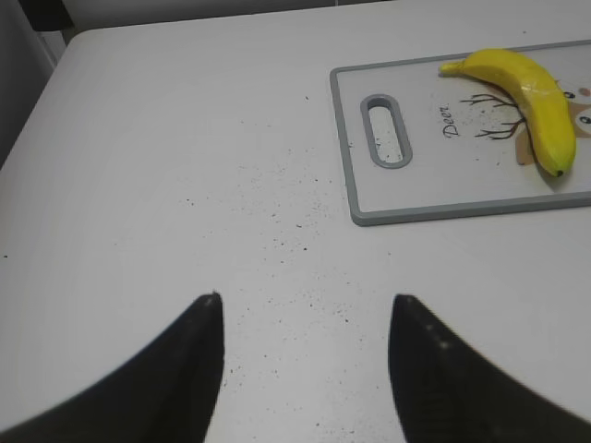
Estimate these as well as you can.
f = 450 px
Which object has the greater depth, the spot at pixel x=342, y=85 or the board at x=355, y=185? Farther: the spot at pixel x=342, y=85
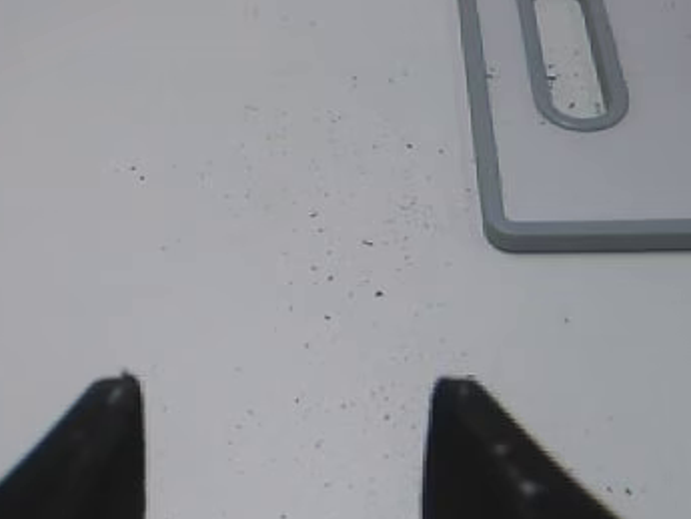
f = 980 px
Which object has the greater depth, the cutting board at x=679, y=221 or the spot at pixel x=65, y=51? Farther: the spot at pixel x=65, y=51
